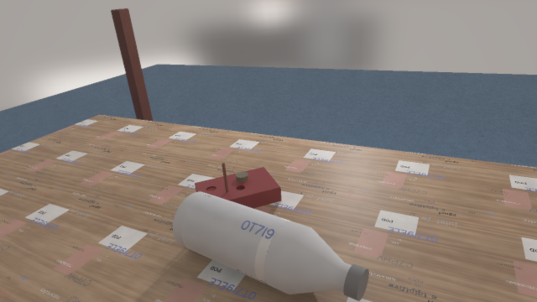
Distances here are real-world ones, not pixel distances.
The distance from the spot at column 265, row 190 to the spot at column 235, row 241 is 15.8 centimetres.
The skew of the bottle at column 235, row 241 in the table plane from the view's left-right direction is 34°.
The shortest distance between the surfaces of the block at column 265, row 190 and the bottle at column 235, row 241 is 2.1 centimetres.
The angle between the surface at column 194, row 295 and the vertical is 90°.
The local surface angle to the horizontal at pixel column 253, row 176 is 0°.
